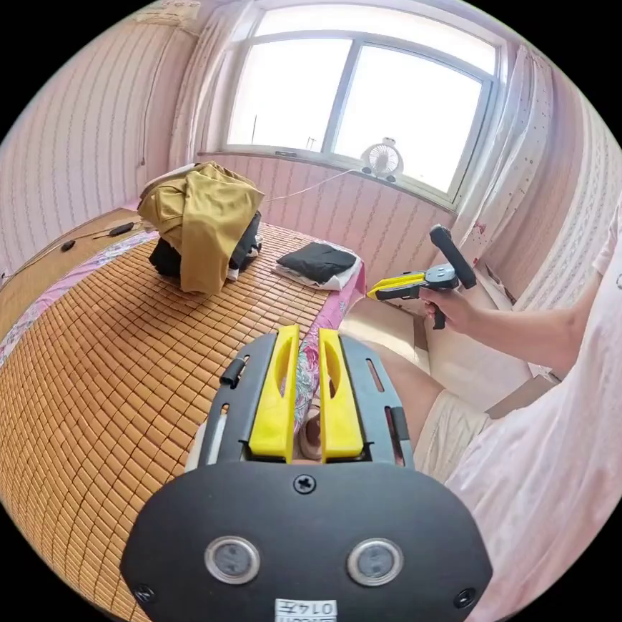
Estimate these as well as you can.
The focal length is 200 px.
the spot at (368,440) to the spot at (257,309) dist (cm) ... 53.0
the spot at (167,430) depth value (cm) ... 26.9
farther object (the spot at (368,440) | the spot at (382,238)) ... spot at (382,238)
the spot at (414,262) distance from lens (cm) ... 149.2
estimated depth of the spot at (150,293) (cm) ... 51.8
